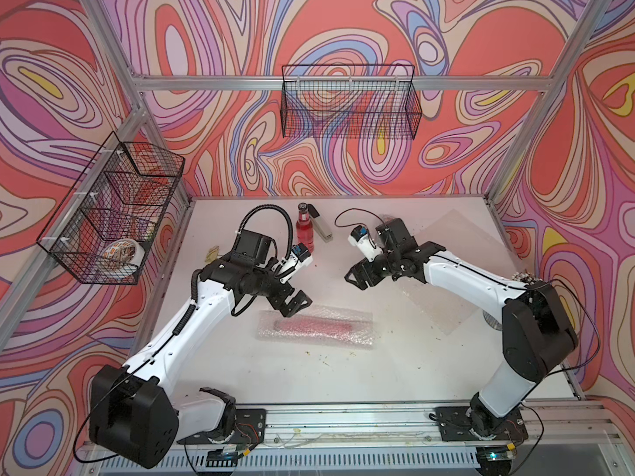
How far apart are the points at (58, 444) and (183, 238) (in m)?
0.621
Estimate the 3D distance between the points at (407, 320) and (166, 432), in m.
0.673
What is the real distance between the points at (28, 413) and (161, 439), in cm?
39.3
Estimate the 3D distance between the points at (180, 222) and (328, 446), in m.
0.901
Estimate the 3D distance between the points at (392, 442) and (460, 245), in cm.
63.0
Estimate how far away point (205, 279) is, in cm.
54.9
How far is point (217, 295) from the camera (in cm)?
52.5
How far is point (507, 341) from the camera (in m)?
0.490
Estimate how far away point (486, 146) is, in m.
1.106
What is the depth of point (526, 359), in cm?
47.2
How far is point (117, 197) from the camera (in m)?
0.816
